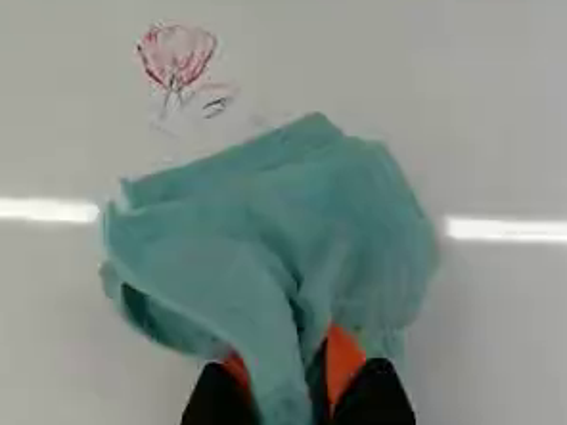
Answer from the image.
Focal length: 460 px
### what is distance of the red scribble at (175, 56) to the camera
0.323 m

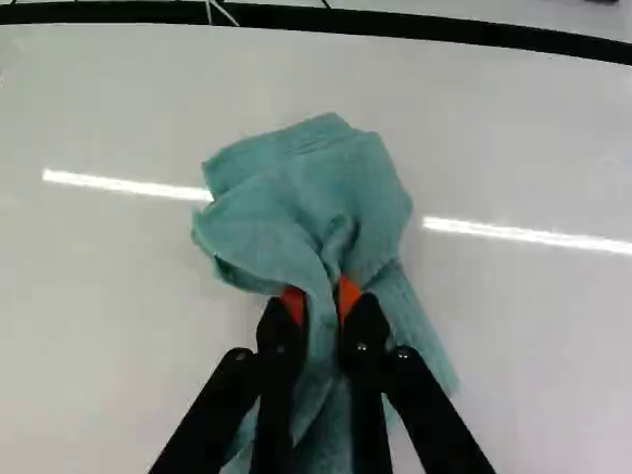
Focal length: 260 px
### what is distance of pixel (299, 359) to the camera
0.114 m

